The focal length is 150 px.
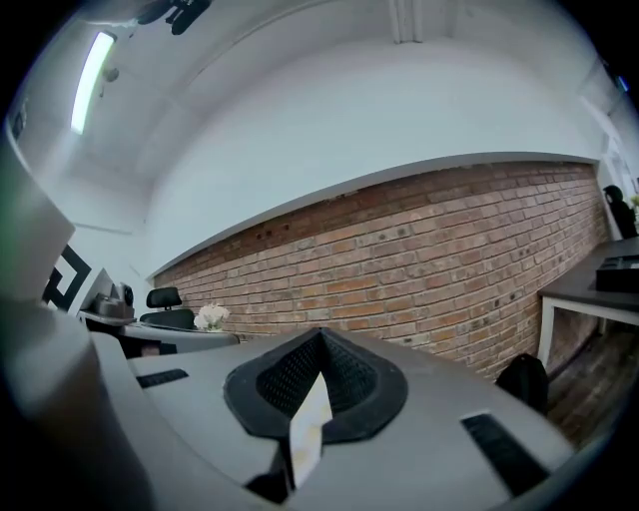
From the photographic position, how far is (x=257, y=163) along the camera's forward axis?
0.749 metres

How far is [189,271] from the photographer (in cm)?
114.5

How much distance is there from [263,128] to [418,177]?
968 mm

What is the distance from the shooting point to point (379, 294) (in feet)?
2.030

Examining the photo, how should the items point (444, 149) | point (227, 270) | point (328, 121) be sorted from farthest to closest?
point (227, 270) → point (328, 121) → point (444, 149)

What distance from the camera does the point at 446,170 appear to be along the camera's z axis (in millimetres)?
550

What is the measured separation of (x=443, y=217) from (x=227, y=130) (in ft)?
5.350

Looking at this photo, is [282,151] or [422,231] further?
[282,151]

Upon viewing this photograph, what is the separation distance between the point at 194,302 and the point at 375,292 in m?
1.475

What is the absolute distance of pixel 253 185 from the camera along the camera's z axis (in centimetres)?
73.7

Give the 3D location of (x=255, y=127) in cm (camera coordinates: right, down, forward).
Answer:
(-44.7, -87.0, 80.7)

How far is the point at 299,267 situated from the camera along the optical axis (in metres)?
0.757

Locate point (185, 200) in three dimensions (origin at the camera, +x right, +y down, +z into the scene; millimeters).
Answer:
(-1202, -481, 1036)

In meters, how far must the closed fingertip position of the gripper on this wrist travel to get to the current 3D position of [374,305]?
0.596

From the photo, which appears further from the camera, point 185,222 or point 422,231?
point 185,222

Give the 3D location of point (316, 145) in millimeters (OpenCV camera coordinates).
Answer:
(-21, -522, 632)

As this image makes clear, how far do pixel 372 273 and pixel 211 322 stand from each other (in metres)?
0.681

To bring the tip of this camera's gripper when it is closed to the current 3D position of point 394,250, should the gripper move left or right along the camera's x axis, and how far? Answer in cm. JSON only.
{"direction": "right", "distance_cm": 33.0}

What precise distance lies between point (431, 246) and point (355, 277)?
363 millimetres

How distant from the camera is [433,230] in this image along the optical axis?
1.856ft

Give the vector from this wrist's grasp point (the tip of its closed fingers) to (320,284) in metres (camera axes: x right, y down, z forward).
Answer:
(0.010, 0.094, 0.604)

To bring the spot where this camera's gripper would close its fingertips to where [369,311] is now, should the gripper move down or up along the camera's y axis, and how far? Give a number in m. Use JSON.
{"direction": "down", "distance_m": 0.202}

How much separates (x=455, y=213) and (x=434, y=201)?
0.368 ft

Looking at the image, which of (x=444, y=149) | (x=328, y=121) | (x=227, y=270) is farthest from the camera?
(x=227, y=270)

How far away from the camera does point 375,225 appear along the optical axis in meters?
0.651

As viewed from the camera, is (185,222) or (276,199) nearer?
(276,199)

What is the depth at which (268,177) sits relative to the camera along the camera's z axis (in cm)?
70.7
